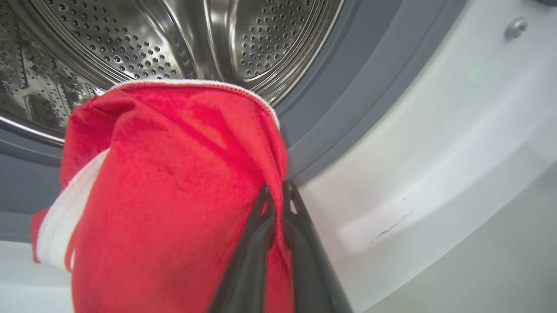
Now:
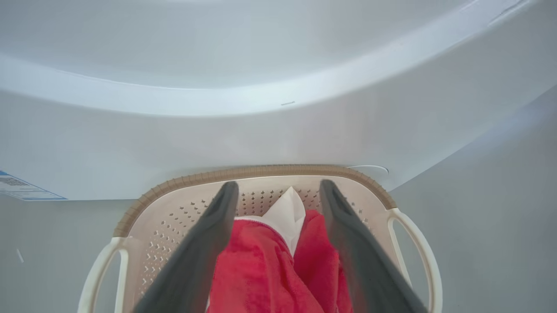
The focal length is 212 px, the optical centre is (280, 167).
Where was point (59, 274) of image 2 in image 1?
out of view
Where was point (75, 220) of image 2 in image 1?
out of view
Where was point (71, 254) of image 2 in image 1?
out of view
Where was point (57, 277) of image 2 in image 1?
out of view
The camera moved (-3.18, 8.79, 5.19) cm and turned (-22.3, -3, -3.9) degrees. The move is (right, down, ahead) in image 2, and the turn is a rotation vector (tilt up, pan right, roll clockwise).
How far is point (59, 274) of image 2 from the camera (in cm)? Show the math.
Same point in image 1: out of view, so can't triangulate
Depth ≈ 29.6 cm
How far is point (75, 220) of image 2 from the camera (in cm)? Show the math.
Same point in image 1: out of view, so can't triangulate
Depth ≈ 32.8 cm
